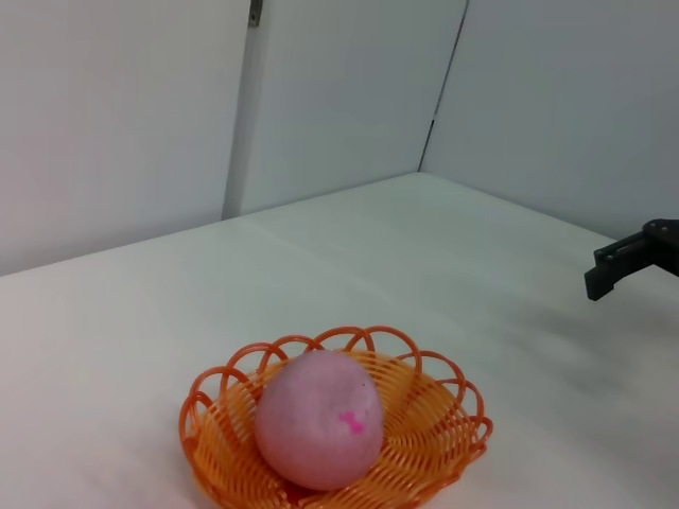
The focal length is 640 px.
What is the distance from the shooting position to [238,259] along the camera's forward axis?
54.2 cm

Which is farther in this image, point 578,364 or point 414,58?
point 414,58

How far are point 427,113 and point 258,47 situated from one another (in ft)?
1.224

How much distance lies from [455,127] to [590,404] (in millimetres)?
529

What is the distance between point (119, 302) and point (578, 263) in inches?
19.53

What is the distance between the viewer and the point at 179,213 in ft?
1.870

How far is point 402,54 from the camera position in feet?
2.513

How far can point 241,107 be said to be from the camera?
580mm

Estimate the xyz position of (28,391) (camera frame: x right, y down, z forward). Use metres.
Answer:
(-0.161, 0.071, 0.346)

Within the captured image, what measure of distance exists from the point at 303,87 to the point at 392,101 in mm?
185

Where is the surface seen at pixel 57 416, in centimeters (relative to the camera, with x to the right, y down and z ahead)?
(-14.0, 8.1, 33.4)

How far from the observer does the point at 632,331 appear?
22.85 inches

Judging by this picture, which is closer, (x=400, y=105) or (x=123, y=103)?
(x=123, y=103)

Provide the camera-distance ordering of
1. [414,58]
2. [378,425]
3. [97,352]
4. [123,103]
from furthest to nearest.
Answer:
[414,58], [123,103], [97,352], [378,425]

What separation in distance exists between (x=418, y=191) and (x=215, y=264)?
38.7cm

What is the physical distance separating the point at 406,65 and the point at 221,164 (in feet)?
1.017

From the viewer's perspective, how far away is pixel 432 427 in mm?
353

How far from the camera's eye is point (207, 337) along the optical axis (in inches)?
16.78

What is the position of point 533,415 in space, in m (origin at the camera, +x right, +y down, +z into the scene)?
(0.131, 0.103, 0.425)

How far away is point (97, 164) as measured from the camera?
18.97 inches

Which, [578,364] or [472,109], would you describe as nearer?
[578,364]

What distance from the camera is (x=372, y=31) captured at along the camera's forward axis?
2.276 ft

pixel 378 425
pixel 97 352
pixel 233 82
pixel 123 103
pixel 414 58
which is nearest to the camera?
pixel 378 425
